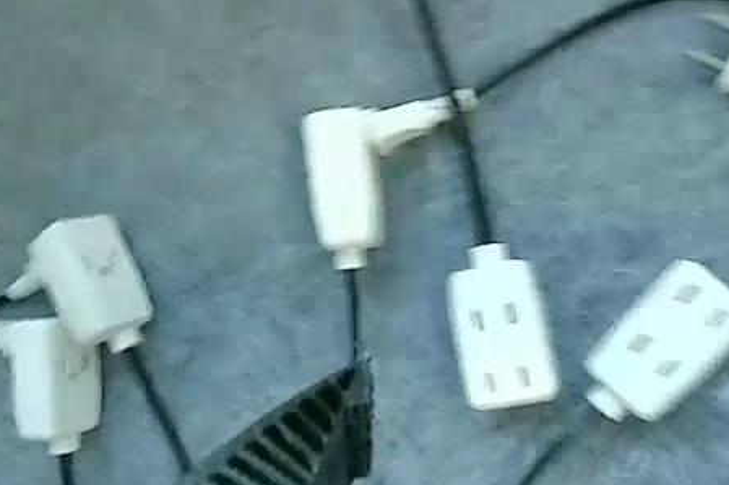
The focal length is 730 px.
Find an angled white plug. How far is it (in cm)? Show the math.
Location: (497, 315)
Edge pixels: (484, 245), (515, 405)
Size in the image = √((515 − 484)² + (405 − 245)²) = 163 px
True size ≈ 5.8 cm
Depth = focal length × true size ÷ size in the image = 730 × 5.8 ÷ 163 = 26.0 cm
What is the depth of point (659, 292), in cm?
24.4
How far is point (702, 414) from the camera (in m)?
0.254
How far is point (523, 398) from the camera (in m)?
0.254
